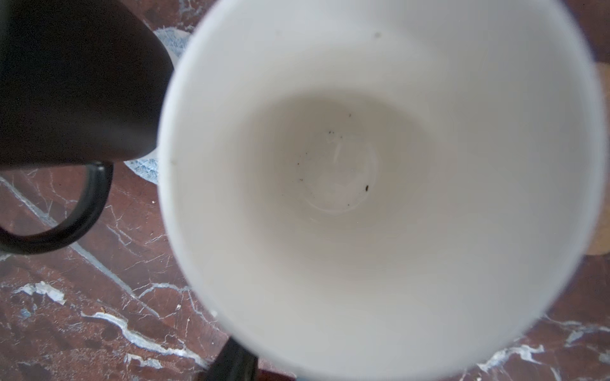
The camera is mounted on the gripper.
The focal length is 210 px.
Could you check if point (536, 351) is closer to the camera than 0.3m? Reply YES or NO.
YES
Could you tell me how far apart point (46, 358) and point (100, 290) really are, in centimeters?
9.7cm
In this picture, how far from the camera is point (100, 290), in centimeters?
19.0cm
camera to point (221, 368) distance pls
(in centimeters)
6.2cm
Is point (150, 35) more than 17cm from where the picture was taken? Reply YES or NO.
NO
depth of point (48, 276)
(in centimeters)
19.6cm
